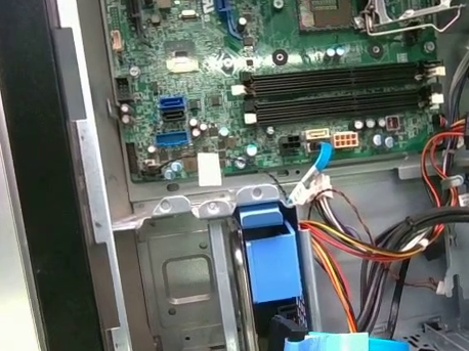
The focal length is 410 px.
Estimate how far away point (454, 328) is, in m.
0.348
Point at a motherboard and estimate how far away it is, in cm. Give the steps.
Pixel: (247, 62)
Opposite edges: (114, 74), (434, 45)
Size in the image = √((434 − 114)² + (74 − 45)²) = 321 px
Physical size ≈ 24.7 cm
Depth = focal length × physical size / size in the image = 410 × 24.7 / 321 = 31.5 cm
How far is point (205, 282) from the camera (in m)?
0.324
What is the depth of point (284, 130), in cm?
30.8
